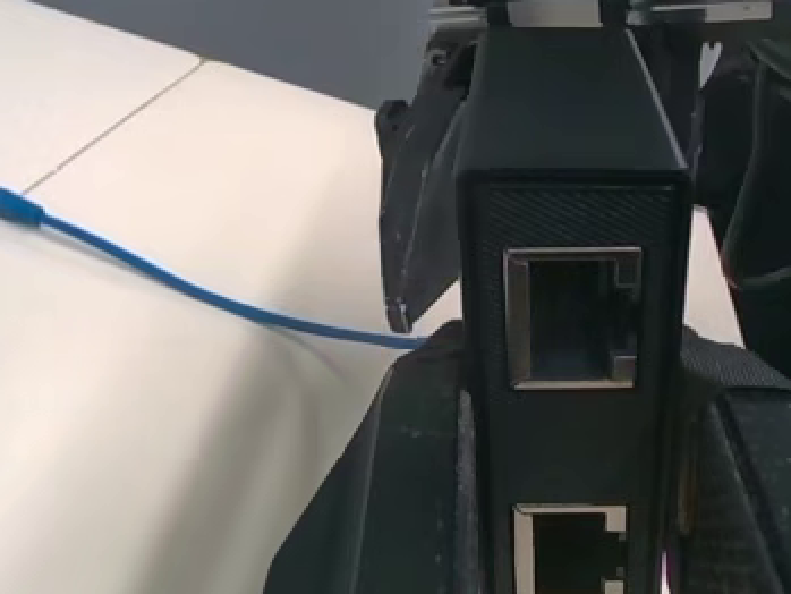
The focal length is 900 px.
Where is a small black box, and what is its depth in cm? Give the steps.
Pixel: (570, 343)
Endpoints: (468, 336), (678, 336)
Apparent span = 678 - 468 = 210 px
Actual span: about 1.9 cm
Distance = focal length * actual span / apparent span = 900 * 1.9 / 210 = 8.1 cm
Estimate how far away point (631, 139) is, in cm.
8.2
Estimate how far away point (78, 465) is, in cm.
30.1
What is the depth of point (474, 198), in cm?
7.9
